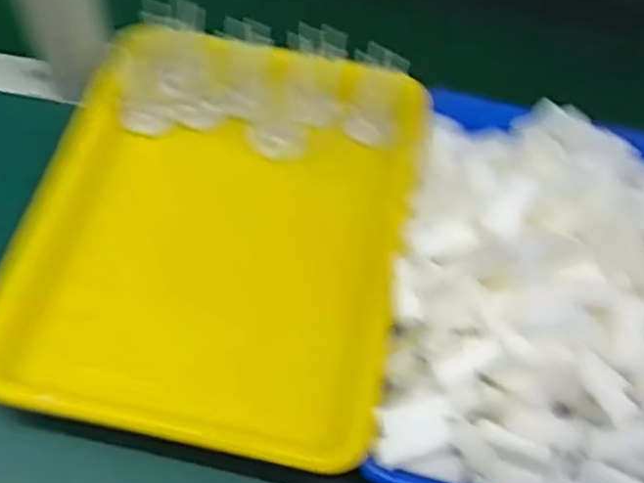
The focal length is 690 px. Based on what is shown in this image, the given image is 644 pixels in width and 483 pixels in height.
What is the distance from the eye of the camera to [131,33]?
1.748 feet

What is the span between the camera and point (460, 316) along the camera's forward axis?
1.489ft

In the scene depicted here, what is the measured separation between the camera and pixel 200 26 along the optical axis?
55.3cm

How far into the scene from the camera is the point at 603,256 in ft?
1.550

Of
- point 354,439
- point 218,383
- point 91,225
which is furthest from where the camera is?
point 91,225

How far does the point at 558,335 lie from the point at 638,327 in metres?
0.059

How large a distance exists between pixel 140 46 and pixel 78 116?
3.02 inches

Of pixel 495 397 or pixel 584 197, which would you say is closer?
pixel 495 397

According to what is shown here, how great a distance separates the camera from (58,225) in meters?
0.507

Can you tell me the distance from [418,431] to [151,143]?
0.309m

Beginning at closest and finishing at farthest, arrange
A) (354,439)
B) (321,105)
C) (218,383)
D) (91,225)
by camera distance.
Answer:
(354,439) → (218,383) → (91,225) → (321,105)

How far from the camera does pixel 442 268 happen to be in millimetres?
460

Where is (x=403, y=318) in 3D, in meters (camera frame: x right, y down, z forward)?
(0.054, 0.051, 0.454)

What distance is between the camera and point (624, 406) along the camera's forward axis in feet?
1.455

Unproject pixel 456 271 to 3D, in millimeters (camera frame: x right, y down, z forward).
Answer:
(89, 20, 459)

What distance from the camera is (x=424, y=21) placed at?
58.03 inches

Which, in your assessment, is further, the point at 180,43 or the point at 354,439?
the point at 180,43

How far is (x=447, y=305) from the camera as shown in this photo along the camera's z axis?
460mm

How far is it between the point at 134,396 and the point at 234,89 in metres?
0.257

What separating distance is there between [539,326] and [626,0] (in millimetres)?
1225

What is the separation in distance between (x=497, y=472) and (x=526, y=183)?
193 mm

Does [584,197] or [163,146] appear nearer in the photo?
[584,197]

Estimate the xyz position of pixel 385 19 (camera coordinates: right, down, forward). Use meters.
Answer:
(0.137, -0.480, 1.552)
